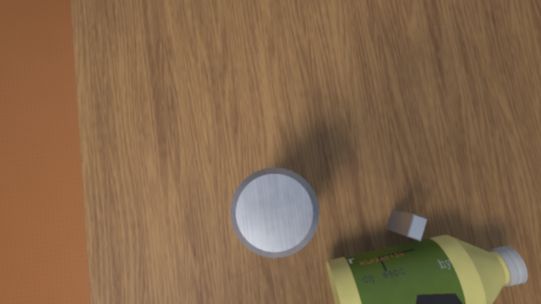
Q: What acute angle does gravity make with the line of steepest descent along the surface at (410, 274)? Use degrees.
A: 57
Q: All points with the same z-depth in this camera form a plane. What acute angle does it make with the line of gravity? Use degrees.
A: 82
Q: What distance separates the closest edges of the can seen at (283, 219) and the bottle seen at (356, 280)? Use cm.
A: 3.6
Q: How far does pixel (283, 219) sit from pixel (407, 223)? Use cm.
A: 12.9
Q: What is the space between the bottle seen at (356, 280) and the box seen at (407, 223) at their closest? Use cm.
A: 0.5
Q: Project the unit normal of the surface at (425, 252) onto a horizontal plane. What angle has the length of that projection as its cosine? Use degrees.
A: 31
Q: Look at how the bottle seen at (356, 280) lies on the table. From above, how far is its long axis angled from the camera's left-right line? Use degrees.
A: 13
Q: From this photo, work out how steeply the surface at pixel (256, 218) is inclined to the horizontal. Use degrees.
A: 0
